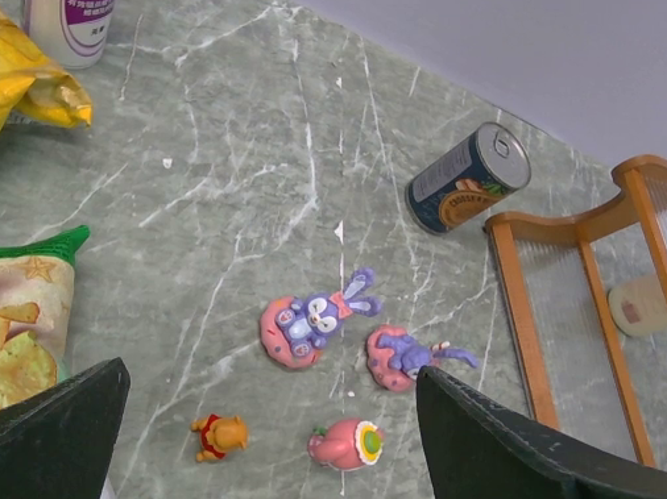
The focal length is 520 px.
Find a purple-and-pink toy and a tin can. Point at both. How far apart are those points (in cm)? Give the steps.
Purple-and-pink toy: at (295, 325), depth ≈ 42.2 cm
Tin can: at (485, 167), depth ≈ 48.3 cm
Gap across the image ≈ 23.2 cm
Depth gap = 48.3 − 42.2 = 6.1 cm
Straight-line distance = √(gap across the image² + depth gap²) = √(23.2² + 6.1²) = 24.0 cm
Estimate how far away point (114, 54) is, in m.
0.452
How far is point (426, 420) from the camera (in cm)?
13.7
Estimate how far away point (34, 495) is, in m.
0.098
